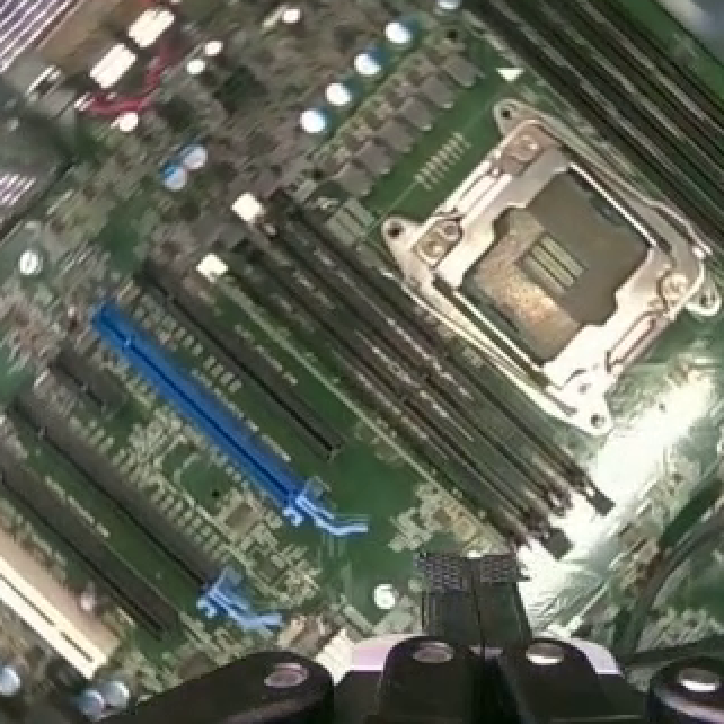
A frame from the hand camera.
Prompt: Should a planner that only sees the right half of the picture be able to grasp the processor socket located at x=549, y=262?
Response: yes

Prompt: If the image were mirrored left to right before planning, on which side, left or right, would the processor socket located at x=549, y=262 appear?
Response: left

